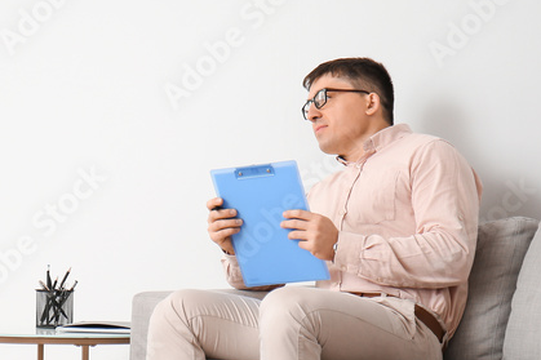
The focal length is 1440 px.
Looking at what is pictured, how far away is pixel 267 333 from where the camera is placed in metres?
3.07

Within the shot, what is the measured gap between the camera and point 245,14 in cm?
428

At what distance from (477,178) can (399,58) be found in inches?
21.4

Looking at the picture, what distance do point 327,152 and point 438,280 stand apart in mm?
542

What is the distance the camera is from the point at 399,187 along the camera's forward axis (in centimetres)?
343

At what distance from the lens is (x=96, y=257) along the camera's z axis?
462cm

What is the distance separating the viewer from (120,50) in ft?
15.1

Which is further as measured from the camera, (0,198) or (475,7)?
(0,198)

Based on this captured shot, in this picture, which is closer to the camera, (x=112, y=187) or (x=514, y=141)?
(x=514, y=141)

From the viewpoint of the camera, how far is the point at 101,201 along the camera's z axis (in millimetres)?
4616

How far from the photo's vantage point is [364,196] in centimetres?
346

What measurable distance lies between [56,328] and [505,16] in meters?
1.41

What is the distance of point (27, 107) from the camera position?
4833 millimetres

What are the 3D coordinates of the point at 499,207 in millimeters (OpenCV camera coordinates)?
(591, 72, 3790)

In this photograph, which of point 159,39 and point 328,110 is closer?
point 328,110

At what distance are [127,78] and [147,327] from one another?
1.26 m

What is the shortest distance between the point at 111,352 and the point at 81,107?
0.81 meters

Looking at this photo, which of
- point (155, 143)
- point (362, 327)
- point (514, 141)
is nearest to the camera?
point (362, 327)

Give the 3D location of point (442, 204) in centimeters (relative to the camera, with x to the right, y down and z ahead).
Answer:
(39, 6, 334)

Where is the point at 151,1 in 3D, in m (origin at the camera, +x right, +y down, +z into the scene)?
(-0.37, -0.56, 4.53)

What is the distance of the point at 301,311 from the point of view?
3066mm

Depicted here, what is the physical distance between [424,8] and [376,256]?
91 cm

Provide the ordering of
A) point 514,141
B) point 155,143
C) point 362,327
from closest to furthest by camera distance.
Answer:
point 362,327, point 514,141, point 155,143
